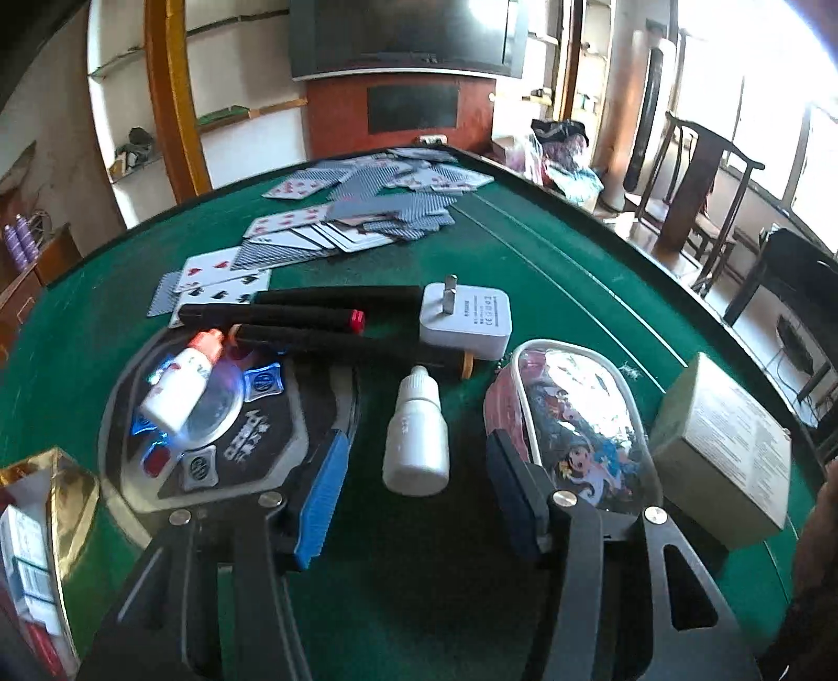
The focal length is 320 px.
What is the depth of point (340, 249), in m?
0.254
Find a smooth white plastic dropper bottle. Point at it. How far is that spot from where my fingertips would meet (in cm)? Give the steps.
Where the fingertips would meet: at (416, 435), depth ≈ 13.1 cm
Smooth white plastic dropper bottle: at (417, 437), depth ≈ 12.3 cm
Ahead = object depth - fingertip depth = 12.3 - 13.1 = -0.8 cm
Right of the fingertips ≈ 0.0 cm
Down from the fingertips ≈ -0.1 cm
Distance = √(ahead² + right² + down²) = √((-0.8)² + 0.0² + (-0.1)²) = 0.8 cm
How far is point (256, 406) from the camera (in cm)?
15.9
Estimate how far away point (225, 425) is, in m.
0.149
